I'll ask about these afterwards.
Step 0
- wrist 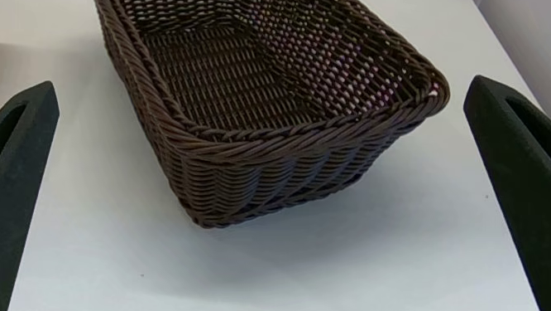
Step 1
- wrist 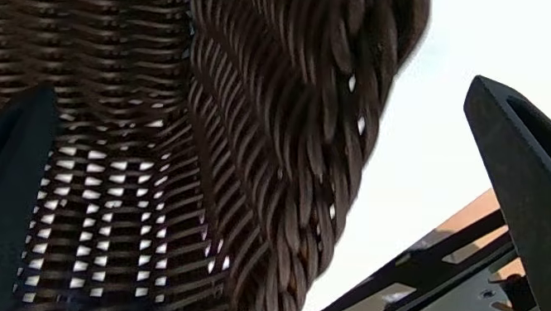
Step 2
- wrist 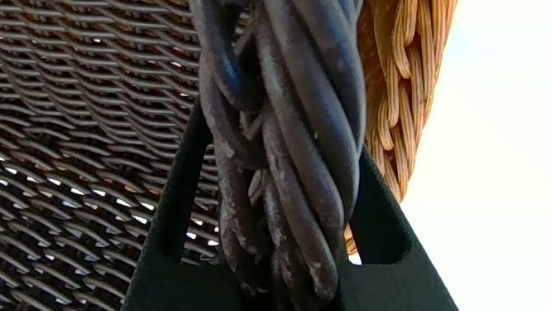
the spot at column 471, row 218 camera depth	31 centimetres
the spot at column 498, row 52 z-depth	25 centimetres
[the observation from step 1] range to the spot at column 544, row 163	10 centimetres
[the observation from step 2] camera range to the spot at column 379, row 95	15 centimetres
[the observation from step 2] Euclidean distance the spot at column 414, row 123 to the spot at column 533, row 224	18 centimetres
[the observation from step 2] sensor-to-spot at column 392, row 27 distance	14 centimetres
